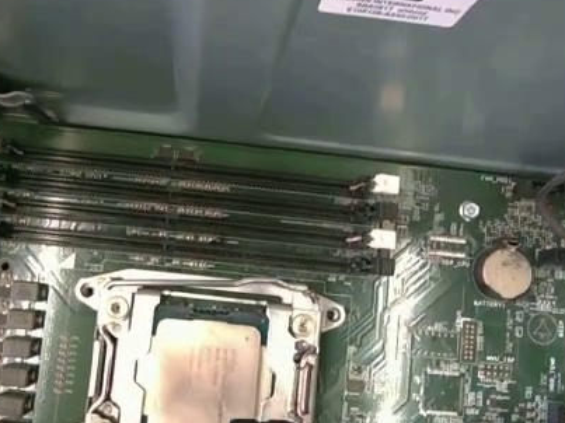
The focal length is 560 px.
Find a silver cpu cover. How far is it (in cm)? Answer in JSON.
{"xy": [173, 378], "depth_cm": 20.1}
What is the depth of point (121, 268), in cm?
21.2
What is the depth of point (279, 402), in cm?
20.2
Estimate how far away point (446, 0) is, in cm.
11.1
